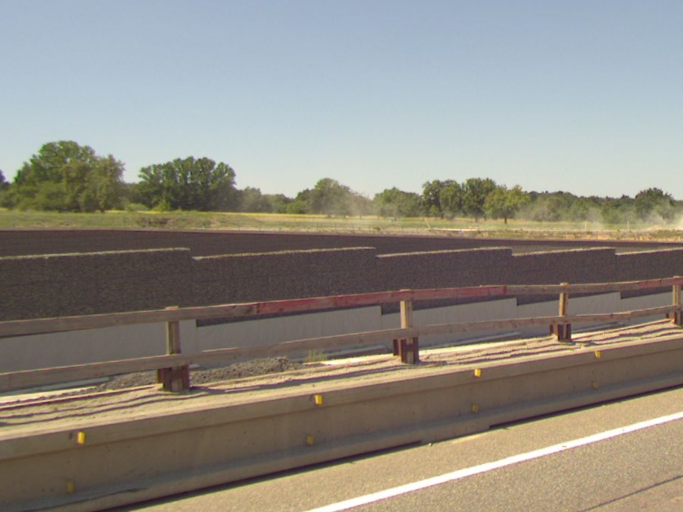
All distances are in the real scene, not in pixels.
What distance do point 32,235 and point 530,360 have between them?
74.4 metres

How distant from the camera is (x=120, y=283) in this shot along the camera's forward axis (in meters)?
35.2

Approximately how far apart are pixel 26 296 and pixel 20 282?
587 millimetres

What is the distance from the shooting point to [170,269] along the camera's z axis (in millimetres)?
36203

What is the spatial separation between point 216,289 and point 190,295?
1.23 meters

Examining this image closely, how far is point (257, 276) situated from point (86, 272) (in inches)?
299

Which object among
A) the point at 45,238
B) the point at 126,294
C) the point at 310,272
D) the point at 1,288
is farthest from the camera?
the point at 45,238

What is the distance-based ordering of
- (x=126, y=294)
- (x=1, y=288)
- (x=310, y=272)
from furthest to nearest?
(x=310, y=272), (x=126, y=294), (x=1, y=288)

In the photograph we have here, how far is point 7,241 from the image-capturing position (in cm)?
7807

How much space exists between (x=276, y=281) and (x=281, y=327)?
7.00 ft

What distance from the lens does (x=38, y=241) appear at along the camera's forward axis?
79482 millimetres

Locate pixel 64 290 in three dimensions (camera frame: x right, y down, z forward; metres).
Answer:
(-11.10, 1.29, 34.03)

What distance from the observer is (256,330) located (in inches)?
1500

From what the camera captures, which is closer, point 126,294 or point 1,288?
point 1,288

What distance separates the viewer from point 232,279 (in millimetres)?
37732

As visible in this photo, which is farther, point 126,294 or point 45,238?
point 45,238

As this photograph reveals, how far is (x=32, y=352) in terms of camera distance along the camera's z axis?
33.3m

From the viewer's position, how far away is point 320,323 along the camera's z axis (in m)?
39.8

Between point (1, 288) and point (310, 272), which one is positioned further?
point (310, 272)

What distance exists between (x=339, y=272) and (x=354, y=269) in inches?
35.8

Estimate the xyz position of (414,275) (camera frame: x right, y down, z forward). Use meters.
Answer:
(4.16, 1.03, 43.16)

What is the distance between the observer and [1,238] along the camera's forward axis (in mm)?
77837

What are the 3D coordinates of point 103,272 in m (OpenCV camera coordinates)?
(-9.80, 0.63, 34.83)
